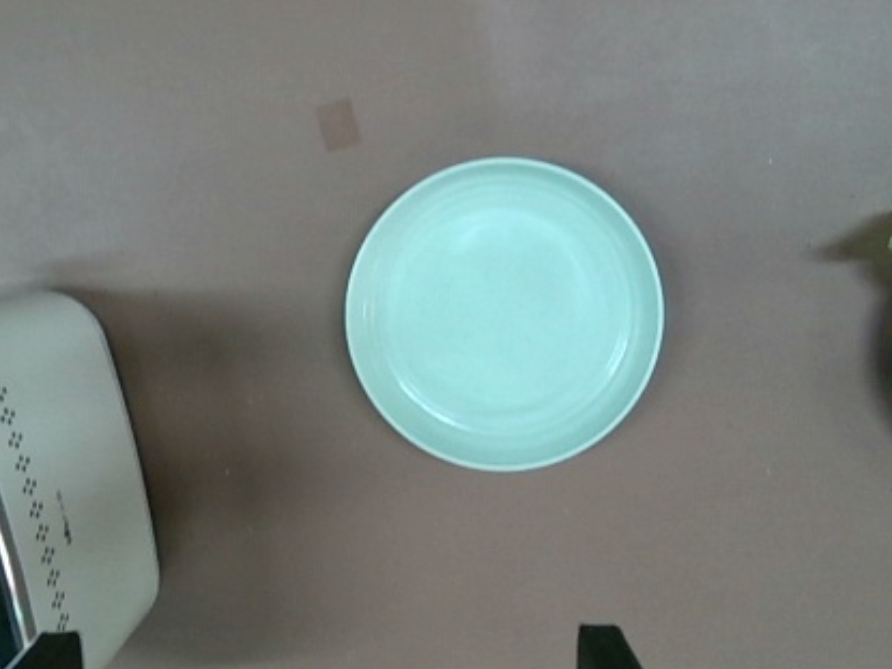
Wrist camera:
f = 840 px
Operator: Sideways direction to move the gripper away from the pale mint-green plate located at (504, 300)?
Robot: Left.
Operator: Would the gripper's fingertips pass the pale mint-green plate located at (504, 300) on a forward move of 27 cm? Write 1 for yes and 0 for no.
Robot: 0
